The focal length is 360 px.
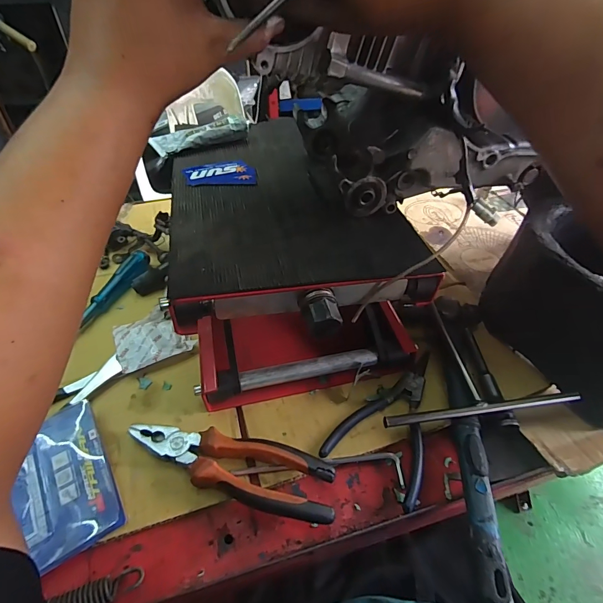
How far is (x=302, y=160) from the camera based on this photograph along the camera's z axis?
44.7cm

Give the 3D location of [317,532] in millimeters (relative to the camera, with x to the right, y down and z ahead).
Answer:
(13, 195, 308)

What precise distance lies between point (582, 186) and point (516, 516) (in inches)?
40.69

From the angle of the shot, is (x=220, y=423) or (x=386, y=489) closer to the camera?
(x=386, y=489)

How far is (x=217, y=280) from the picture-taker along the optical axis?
0.28 m

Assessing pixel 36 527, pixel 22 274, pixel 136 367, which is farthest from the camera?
pixel 136 367

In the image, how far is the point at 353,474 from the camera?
1.115 feet

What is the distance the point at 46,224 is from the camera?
7.42 inches

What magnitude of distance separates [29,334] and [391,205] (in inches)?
12.16

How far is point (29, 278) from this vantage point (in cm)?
18.2

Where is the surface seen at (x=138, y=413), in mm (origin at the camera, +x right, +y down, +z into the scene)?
(-169, 115, 377)

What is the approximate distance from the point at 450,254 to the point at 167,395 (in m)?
0.45

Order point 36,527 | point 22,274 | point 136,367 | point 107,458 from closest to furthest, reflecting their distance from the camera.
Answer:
point 22,274
point 36,527
point 107,458
point 136,367

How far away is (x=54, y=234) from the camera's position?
0.19m

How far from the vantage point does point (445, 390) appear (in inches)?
15.13

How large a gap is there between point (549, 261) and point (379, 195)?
0.585 ft

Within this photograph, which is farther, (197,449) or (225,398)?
(225,398)

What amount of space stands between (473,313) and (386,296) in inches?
7.08

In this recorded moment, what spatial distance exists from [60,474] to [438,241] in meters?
0.57

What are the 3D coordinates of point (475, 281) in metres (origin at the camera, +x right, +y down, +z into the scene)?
(0.251, -0.029, 0.525)

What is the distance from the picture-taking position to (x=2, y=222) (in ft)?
0.59

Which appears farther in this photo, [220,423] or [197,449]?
[220,423]

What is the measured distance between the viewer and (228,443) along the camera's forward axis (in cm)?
33.3
